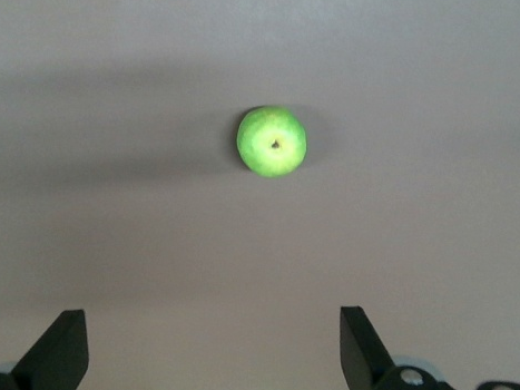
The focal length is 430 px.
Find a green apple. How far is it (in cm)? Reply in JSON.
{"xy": [270, 134], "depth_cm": 45.6}
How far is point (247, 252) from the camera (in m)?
0.564
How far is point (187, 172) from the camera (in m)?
0.527
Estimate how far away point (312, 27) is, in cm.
48.6
